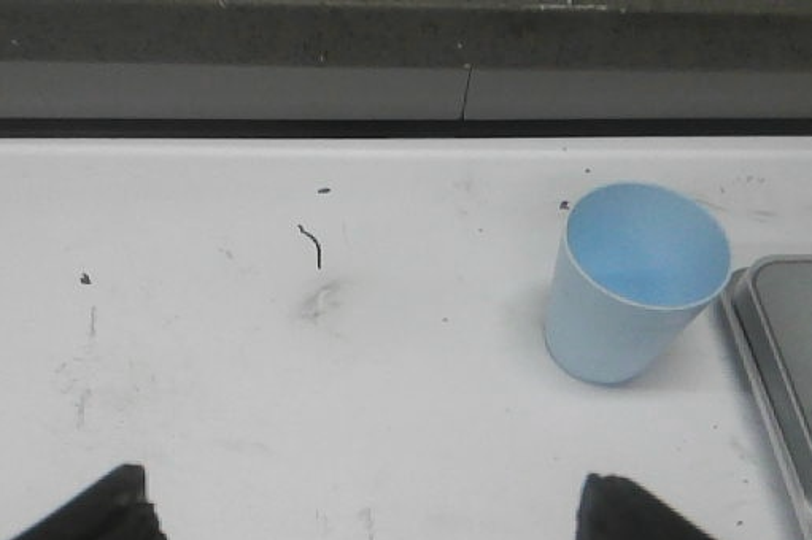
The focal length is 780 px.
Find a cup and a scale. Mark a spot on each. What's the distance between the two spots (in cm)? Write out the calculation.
Cup: at (644, 254), depth ≈ 40.0 cm
Scale: at (808, 316), depth ≈ 38.8 cm
Difference across the image ≈ 8.3 cm
Depth difference = 40.0 - 38.8 = 1.2 cm
Distance = sqrt(difference across the image^2 + depth difference^2) = sqrt(8.3^2 + 1.2^2) = 8.4 cm
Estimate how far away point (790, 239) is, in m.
0.469
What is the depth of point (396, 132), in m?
0.506
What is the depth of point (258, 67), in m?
0.458
